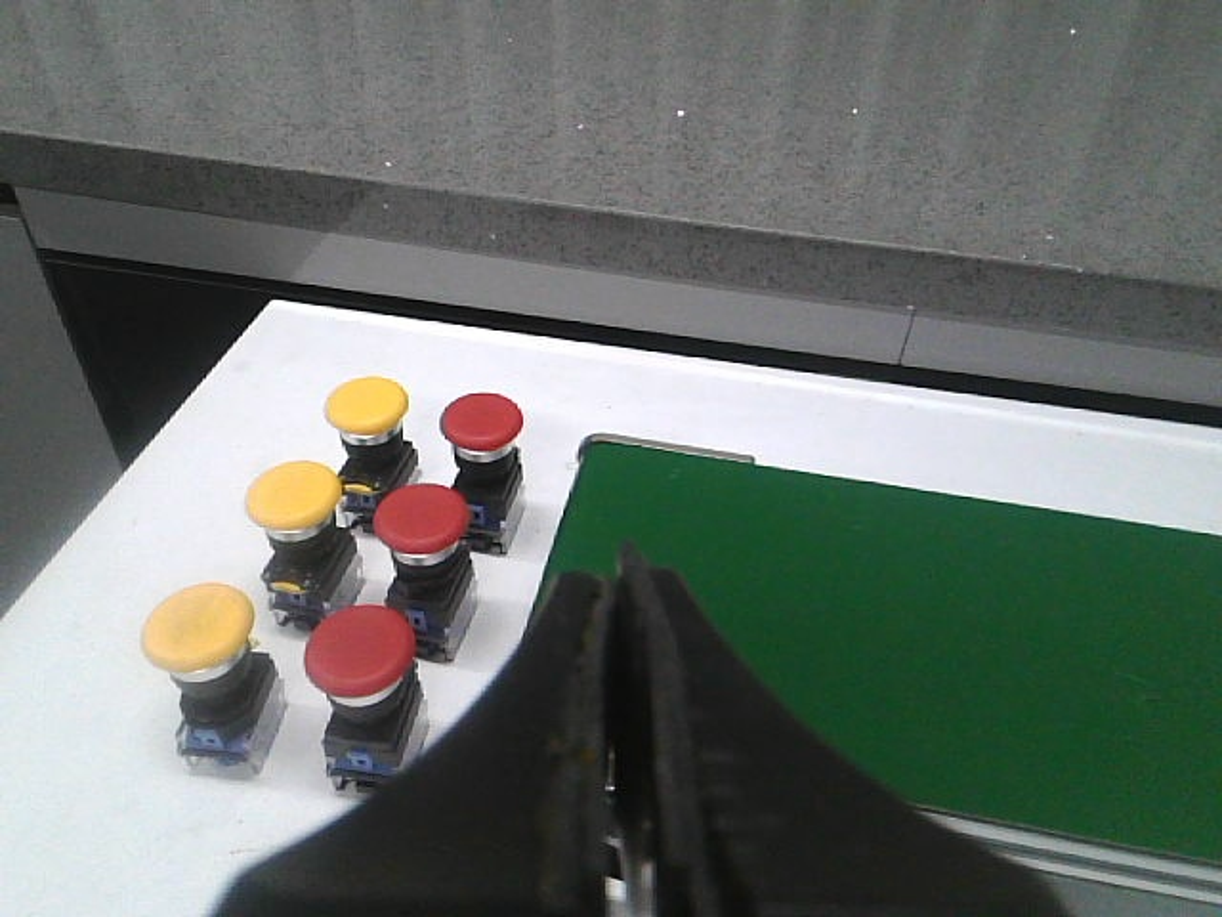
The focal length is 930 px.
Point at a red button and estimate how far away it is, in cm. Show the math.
Pixel: (363, 648)
Opposite edges: (306, 652), (415, 652)
Span in pixels = 415 - 306 = 109 px
Real span ≈ 3.8 cm
Depth = focal length * real span / span in pixels = 930 * 3.8 / 109 = 32.4 cm
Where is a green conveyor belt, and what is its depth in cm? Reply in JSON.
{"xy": [1012, 660], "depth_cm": 34.5}
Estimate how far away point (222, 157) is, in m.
0.575
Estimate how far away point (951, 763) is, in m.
0.313
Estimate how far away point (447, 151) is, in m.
0.592
